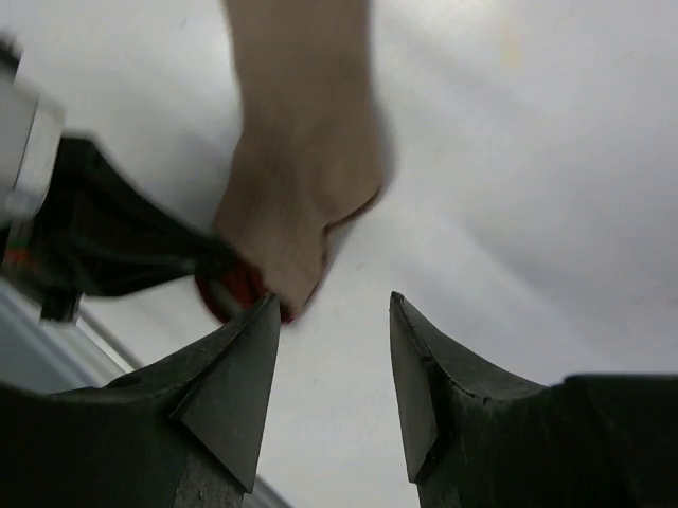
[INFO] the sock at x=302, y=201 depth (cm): 24.5
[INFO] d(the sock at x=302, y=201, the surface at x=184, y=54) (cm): 11.5
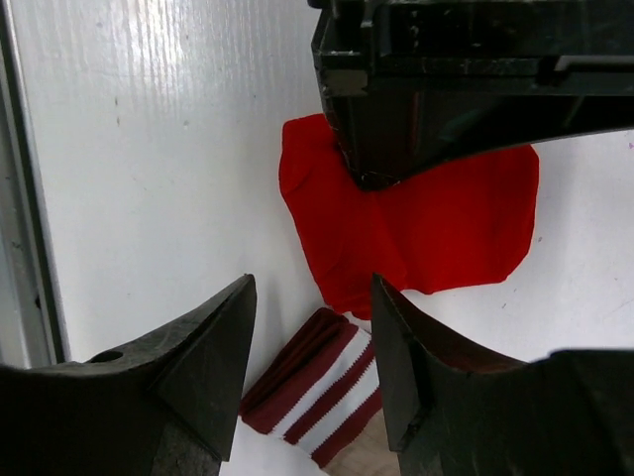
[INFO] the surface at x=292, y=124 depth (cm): 15.5
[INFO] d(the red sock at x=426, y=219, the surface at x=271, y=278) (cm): 7.7
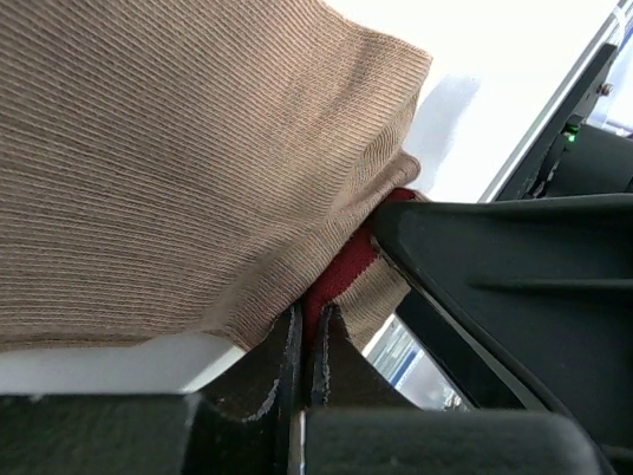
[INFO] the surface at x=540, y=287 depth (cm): 11.8
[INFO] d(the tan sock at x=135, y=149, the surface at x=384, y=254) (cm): 8.6
